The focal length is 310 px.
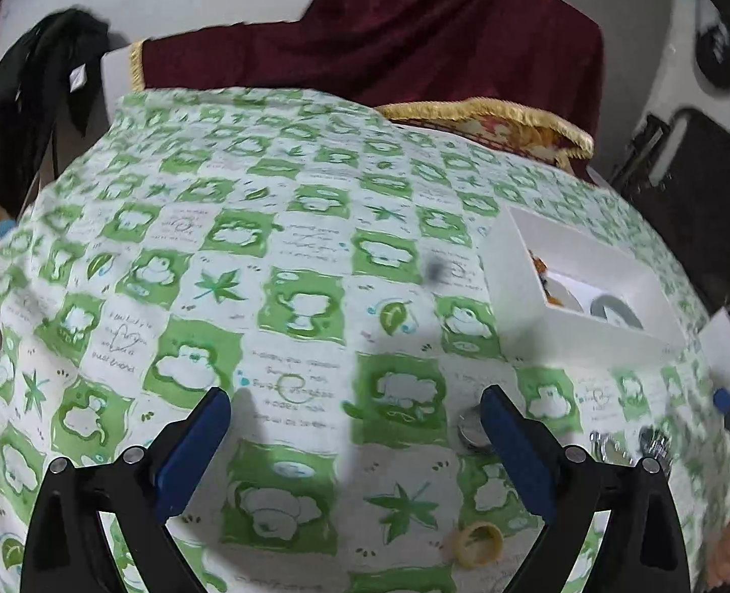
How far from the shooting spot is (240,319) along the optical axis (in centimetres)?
14.4

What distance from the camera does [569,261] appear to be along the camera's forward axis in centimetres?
21.8

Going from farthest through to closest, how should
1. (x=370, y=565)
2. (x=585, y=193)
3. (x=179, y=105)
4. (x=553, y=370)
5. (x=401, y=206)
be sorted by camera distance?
(x=585, y=193)
(x=179, y=105)
(x=401, y=206)
(x=553, y=370)
(x=370, y=565)

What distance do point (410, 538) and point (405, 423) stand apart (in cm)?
5.2

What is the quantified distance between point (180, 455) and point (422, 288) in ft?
0.502

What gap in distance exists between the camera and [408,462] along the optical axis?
0.116m

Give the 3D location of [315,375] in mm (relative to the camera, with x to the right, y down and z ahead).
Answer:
(-22, 35, 133)

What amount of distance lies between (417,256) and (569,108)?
425mm

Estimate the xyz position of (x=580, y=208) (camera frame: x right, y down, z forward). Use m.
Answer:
(0.304, -0.125, 0.347)

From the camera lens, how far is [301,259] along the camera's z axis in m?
0.178

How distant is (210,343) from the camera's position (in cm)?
13.1

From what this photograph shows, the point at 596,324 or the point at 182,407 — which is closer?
the point at 182,407

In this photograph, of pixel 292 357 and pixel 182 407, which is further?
pixel 292 357

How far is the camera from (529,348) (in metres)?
0.157

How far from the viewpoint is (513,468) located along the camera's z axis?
3.04 inches

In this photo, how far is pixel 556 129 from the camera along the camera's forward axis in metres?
0.381

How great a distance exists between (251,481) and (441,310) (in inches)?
5.23
